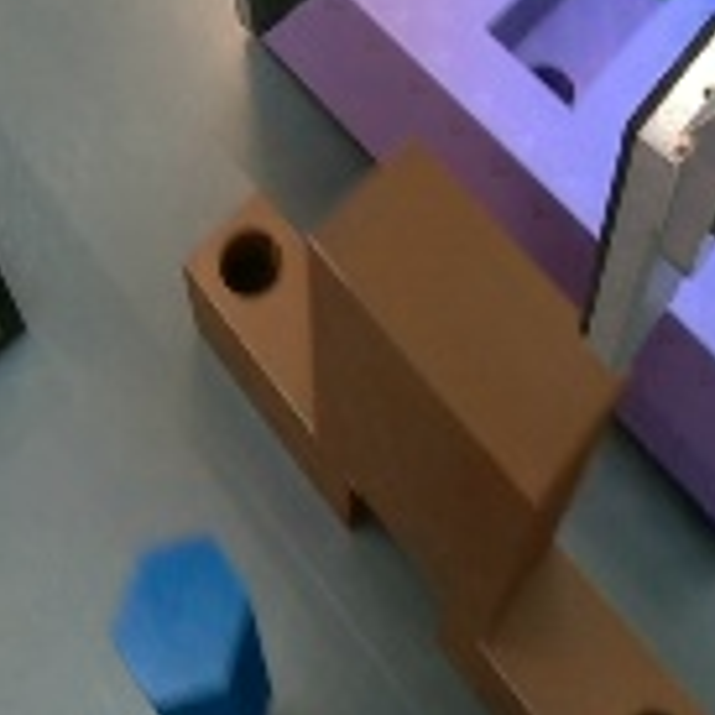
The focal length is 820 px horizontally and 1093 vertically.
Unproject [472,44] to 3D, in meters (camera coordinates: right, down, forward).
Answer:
(0.035, -0.072, 0.246)

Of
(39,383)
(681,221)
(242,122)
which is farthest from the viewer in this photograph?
(242,122)

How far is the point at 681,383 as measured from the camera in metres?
0.222

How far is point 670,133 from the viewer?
10.3cm

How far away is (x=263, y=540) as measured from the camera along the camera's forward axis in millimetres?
245

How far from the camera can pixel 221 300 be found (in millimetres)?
239

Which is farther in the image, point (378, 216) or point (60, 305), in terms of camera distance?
point (60, 305)

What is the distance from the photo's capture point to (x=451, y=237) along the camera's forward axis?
163mm

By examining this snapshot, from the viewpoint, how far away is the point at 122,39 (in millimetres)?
317

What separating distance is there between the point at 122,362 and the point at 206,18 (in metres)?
0.118

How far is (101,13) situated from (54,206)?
0.072 m

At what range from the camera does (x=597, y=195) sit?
0.225 meters

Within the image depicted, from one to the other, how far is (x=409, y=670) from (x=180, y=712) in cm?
10.6

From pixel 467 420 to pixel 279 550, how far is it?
10.9 cm

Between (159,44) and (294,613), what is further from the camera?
(159,44)

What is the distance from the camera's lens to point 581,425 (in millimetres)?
149

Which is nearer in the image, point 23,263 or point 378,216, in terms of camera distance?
point 378,216

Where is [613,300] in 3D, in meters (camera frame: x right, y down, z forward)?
(0.040, -0.007, 0.127)

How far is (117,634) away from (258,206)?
0.446 feet

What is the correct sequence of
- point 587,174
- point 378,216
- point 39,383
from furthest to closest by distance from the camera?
point 39,383, point 587,174, point 378,216

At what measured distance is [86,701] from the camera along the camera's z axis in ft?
0.746

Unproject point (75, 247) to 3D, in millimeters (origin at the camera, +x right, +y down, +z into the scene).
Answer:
(-96, -28, 281)

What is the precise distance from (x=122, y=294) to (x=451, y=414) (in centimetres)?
15.9
